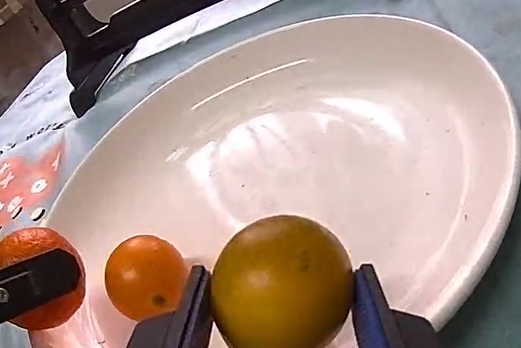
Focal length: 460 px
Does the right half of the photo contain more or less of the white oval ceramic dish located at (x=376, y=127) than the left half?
More
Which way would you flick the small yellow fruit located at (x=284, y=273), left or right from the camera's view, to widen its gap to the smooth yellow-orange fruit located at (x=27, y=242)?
Right
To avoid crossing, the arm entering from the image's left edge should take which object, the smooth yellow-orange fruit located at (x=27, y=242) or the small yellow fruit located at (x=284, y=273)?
The smooth yellow-orange fruit
